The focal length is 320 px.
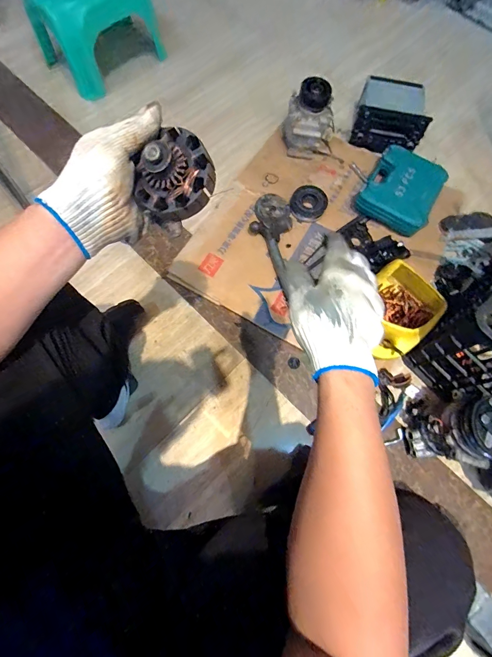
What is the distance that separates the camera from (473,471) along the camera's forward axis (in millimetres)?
782

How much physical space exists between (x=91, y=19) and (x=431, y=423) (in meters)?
1.50

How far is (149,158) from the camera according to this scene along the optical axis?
274 millimetres

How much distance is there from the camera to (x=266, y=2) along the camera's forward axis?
1.51 metres

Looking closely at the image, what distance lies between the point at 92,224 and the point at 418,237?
0.96 m

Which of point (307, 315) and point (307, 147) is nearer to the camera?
point (307, 315)

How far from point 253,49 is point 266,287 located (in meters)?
1.00

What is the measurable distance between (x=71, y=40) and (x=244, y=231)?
888 mm

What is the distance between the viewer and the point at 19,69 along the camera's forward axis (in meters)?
1.12

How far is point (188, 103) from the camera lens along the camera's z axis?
3.720 feet

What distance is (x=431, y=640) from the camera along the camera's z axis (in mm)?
284

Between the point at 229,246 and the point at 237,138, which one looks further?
the point at 237,138

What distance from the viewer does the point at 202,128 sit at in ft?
3.65

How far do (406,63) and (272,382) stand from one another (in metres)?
1.42

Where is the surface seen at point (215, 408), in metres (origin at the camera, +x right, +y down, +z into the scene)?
(-0.073, 0.193, 0.783)

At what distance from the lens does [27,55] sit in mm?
1259

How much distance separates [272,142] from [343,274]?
973 mm

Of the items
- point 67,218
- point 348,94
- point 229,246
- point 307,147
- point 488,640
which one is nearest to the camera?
point 67,218

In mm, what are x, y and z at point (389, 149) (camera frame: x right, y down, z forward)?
(441, -549, 997)

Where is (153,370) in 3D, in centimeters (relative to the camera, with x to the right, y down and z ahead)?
(-22.9, 10.3, 80.7)

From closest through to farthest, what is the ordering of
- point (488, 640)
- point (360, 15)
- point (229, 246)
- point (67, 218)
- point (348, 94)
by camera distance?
point (67, 218), point (488, 640), point (229, 246), point (348, 94), point (360, 15)

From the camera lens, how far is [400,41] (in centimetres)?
135.1

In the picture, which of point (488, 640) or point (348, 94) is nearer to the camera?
point (488, 640)
